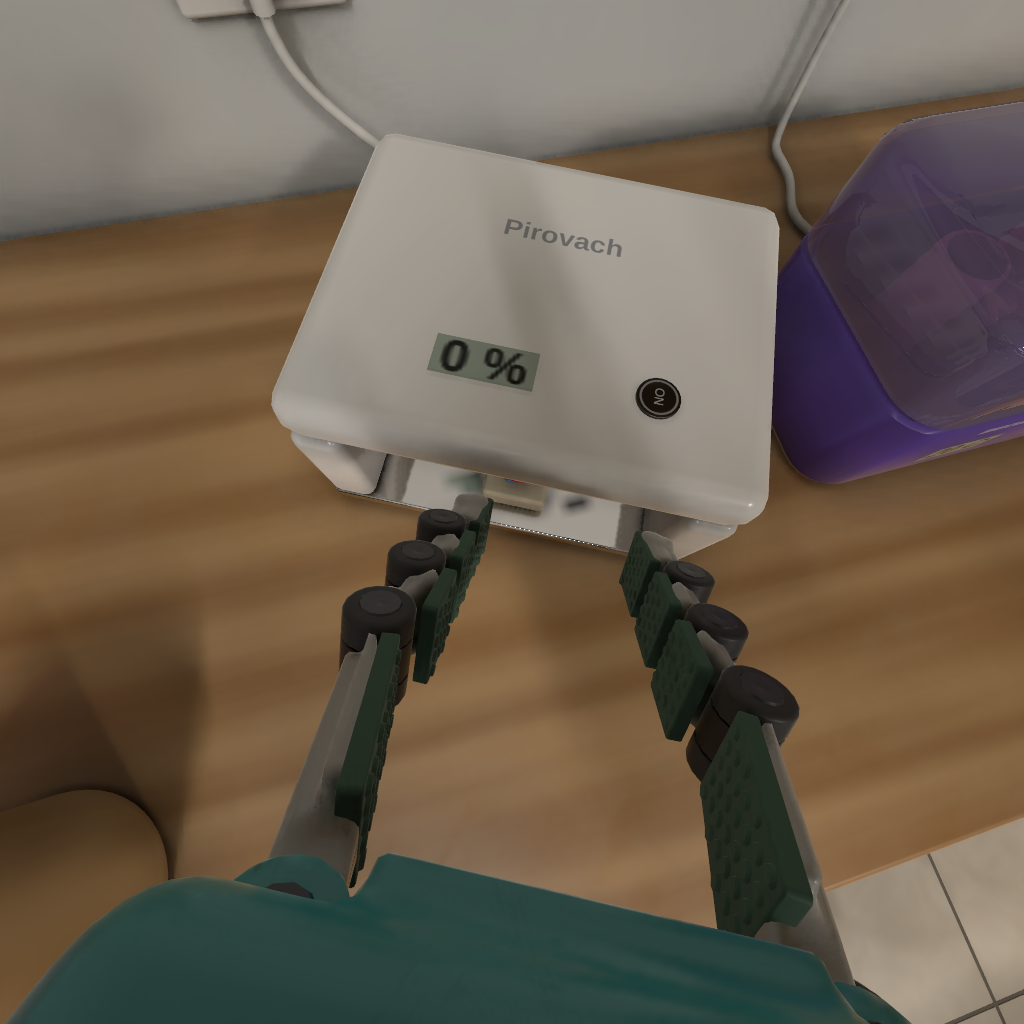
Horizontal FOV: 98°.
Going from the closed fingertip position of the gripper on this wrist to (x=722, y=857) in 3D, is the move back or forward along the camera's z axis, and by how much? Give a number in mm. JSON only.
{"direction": "back", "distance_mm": 75}

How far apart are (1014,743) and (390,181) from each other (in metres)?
0.428

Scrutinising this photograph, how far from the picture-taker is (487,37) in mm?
271

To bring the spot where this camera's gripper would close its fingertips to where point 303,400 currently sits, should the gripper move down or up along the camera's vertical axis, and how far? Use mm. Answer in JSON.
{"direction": "up", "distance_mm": 60}

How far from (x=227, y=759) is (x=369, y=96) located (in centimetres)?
39.7

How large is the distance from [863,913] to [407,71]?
1.467 metres

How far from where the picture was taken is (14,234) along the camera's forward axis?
0.304 meters

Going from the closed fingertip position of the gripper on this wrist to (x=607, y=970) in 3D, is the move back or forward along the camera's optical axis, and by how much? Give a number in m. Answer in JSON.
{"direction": "back", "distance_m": 0.112}

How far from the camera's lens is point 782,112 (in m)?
0.366

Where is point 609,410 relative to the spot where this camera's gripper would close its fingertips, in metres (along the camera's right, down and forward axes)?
(0.023, -0.057, 0.024)

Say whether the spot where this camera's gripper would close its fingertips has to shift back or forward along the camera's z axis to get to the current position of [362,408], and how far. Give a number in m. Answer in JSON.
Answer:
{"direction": "forward", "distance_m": 0.020}

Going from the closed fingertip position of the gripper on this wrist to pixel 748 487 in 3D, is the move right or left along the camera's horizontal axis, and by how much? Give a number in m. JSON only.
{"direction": "right", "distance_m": 0.073}

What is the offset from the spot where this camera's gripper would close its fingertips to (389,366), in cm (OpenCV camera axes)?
(-6.3, -7.4, 2.5)

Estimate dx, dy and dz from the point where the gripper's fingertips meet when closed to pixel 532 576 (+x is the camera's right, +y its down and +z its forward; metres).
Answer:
(-0.003, 0.019, 0.104)

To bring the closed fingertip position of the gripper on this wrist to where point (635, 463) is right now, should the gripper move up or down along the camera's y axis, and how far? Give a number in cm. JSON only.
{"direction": "up", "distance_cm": 3.6}

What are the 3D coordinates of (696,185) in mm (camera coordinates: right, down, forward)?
(144, -255, 345)

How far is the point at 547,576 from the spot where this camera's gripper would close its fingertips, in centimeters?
10.7

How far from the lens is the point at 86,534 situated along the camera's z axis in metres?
0.248

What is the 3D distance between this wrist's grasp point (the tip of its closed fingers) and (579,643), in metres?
0.112

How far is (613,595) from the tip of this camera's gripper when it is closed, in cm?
11.6
